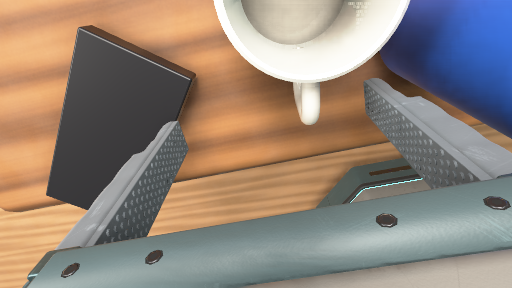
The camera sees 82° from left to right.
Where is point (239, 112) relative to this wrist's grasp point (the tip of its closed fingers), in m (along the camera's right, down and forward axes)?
(-0.025, -0.009, 0.057)

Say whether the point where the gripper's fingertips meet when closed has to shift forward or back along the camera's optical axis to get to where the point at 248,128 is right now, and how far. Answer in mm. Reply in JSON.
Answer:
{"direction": "forward", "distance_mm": 64}

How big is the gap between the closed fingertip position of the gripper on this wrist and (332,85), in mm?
77

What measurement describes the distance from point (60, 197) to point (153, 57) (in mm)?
170

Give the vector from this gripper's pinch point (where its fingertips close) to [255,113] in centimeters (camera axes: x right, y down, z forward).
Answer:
(-1.1, -0.8, 5.7)

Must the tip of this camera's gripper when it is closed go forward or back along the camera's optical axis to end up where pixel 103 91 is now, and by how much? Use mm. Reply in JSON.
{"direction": "forward", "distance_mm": 30}

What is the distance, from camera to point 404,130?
141 mm

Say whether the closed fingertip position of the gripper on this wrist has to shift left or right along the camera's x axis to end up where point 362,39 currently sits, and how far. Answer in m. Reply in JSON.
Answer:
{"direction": "right", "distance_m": 0.046}

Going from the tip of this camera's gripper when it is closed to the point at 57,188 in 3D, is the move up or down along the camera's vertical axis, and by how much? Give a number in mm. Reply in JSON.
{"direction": "down", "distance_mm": 61}

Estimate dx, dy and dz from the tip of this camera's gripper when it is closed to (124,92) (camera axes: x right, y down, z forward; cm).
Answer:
(-11.6, -2.2, 3.0)

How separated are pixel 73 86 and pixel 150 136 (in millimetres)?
70

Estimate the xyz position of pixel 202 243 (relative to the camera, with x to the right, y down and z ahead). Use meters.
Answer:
(-0.014, 0.026, 0.076)

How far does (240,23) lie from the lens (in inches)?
6.84

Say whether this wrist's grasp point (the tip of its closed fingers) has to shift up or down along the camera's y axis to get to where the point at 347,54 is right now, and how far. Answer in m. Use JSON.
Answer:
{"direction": "up", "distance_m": 0.029}

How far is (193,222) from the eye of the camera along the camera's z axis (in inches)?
50.28

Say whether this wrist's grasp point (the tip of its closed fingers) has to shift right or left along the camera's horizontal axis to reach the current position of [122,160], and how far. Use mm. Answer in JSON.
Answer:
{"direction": "left", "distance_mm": 131}

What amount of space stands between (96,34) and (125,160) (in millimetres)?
107

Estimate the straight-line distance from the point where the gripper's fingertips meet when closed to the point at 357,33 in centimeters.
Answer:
7.6

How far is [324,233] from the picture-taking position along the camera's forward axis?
7.0 centimetres

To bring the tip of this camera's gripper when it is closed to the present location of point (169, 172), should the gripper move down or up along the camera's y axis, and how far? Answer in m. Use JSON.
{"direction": "down", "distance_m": 0.036}
